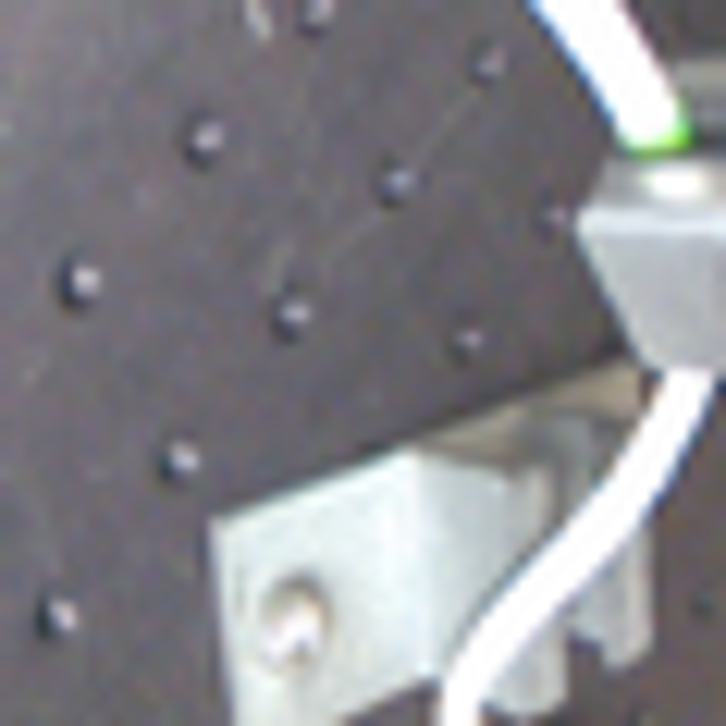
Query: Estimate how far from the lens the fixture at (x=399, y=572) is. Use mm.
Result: Around 208 mm
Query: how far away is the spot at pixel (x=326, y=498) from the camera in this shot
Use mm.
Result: Around 200 mm
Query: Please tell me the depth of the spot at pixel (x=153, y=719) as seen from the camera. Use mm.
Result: Around 185 mm
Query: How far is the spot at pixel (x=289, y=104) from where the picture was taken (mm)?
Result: Around 194 mm
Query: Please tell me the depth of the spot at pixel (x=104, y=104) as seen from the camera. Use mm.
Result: Around 177 mm
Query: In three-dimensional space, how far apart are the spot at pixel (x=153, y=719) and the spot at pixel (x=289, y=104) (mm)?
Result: Around 71 mm
